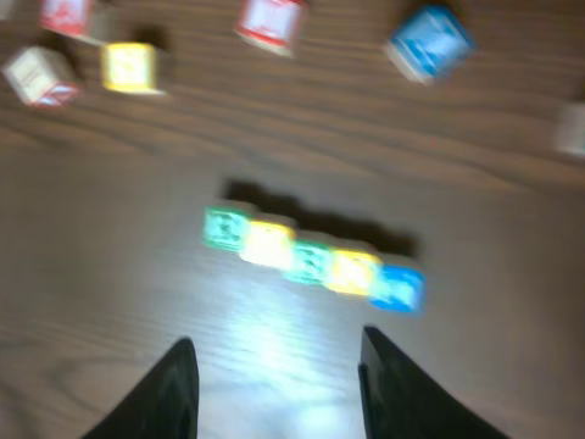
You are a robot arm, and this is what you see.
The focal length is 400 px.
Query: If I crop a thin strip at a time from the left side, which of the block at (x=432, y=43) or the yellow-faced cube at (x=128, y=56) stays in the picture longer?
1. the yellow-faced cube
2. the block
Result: 2
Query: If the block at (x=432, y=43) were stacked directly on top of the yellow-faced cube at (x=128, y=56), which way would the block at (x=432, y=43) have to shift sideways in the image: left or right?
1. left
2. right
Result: 1
